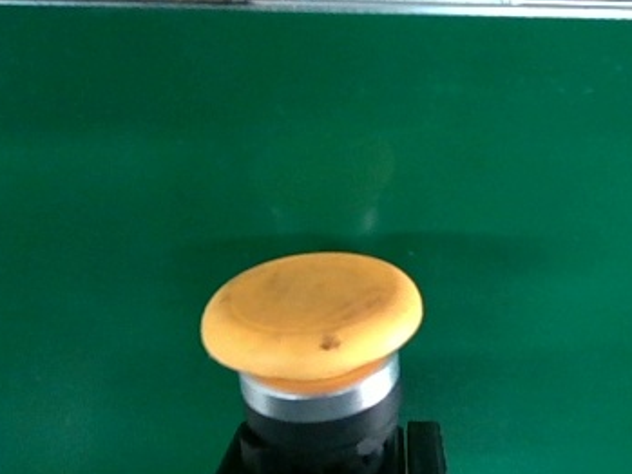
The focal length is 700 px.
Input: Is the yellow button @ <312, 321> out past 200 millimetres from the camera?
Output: no
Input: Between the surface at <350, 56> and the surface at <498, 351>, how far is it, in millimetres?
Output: Somewhere around 78 millimetres.
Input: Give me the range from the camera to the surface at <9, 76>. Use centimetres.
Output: Close to 14.6 centimetres.
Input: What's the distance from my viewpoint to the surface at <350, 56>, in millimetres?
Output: Roughly 139 millimetres.
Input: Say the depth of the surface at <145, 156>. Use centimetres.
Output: It's roughly 15.1 centimetres from the lens.
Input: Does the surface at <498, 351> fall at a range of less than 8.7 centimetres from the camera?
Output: no
